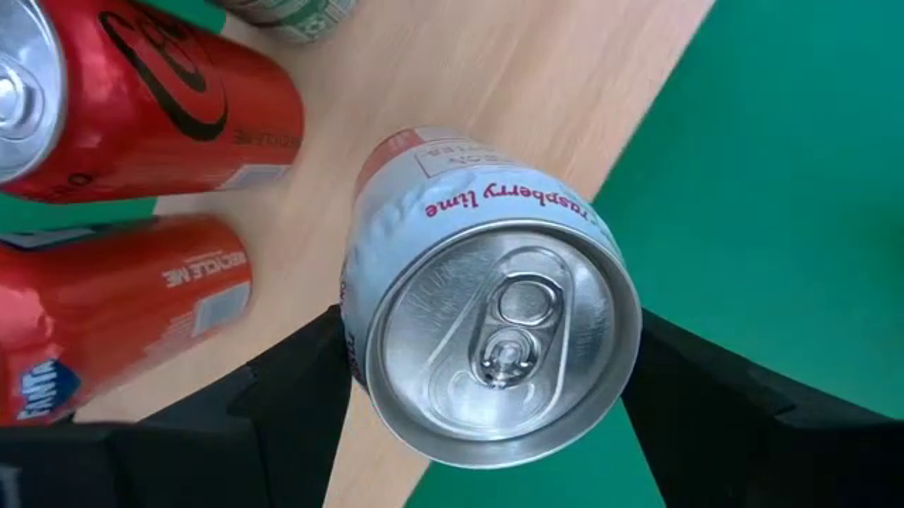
Side of the shelf board at (567, 85) the gripper is on (as seen in the image): left
Looking at the image, the shelf board at (567, 85) is positioned relative to the white-and-red raspberry lime can at (493, 332) in this vertical direction: up.
toward the white-and-red raspberry lime can at (493, 332), the camera-relative depth direction for the shelf board at (567, 85): closer
